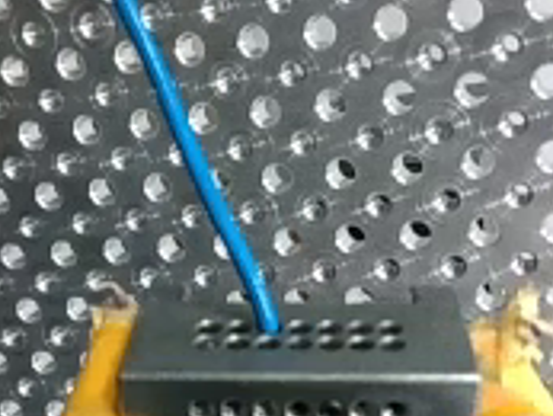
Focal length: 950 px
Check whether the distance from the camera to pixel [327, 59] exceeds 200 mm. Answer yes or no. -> yes
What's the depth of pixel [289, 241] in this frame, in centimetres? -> 29.7 cm
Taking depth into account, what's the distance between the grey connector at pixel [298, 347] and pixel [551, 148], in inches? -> 6.3 in
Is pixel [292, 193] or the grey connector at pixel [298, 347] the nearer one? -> the grey connector at pixel [298, 347]
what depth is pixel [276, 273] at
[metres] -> 0.299 m
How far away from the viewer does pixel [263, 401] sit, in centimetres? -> 11.5 cm
